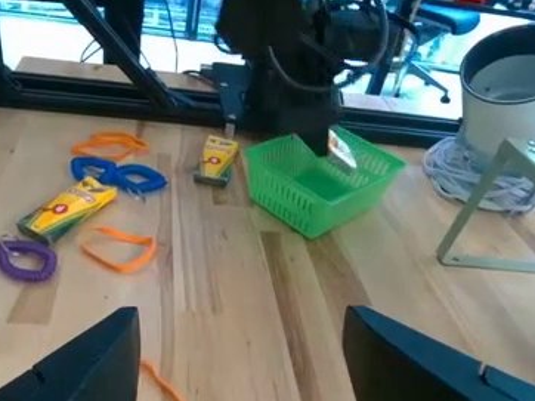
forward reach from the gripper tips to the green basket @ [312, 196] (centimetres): 34
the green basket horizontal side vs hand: right
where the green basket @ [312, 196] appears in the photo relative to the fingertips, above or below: above
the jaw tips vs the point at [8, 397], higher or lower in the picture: higher
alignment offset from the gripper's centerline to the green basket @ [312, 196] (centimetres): 9 right, 6 down
